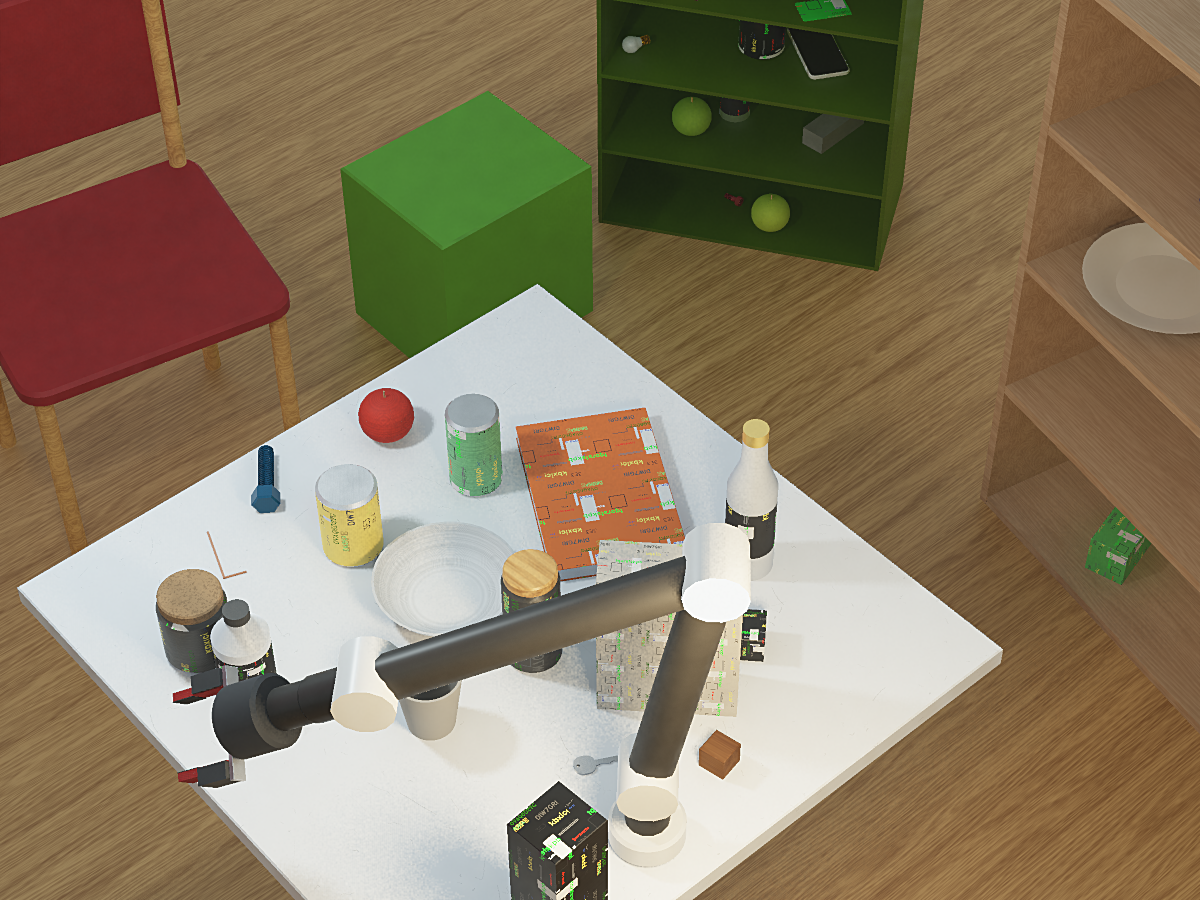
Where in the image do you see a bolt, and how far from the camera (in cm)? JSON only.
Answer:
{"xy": [265, 488], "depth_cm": 289.5}

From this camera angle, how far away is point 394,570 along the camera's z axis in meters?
2.817

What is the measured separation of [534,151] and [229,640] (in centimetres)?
162.6

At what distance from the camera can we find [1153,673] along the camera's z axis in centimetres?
367.3

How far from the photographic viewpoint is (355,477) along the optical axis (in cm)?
279.9

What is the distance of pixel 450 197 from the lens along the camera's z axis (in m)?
3.966

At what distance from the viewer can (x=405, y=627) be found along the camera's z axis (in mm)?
2731

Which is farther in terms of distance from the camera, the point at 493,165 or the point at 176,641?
the point at 493,165

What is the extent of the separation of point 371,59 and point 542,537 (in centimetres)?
216.1

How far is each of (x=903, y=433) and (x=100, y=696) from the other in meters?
1.414

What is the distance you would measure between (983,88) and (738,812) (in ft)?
8.121

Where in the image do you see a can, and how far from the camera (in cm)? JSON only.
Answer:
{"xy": [473, 444], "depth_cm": 285.3}

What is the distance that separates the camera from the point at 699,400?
411.5 centimetres

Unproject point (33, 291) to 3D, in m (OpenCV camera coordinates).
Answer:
(-0.872, -0.244, 3.637)

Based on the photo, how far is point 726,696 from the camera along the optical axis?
2.662 meters

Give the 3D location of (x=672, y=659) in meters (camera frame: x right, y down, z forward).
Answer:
(0.071, 0.206, 2.327)

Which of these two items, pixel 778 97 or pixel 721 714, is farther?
pixel 778 97

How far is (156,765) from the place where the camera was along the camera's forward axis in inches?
141.02
